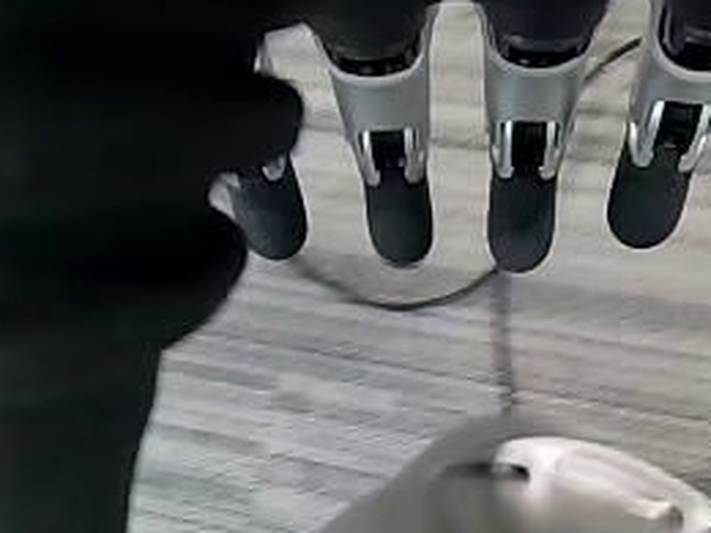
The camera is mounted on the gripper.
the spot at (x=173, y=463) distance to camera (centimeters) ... 65
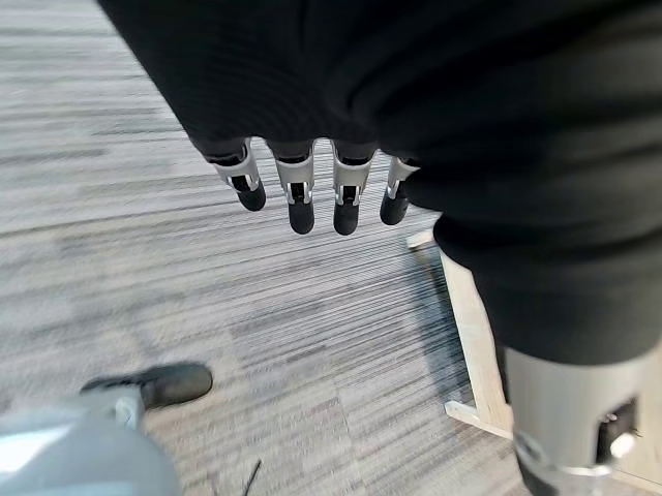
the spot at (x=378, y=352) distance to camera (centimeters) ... 63
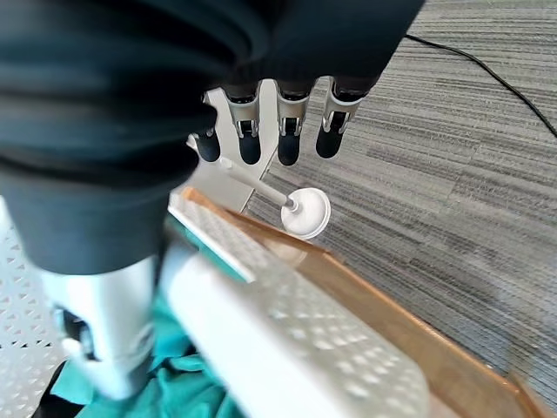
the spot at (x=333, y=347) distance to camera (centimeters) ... 8
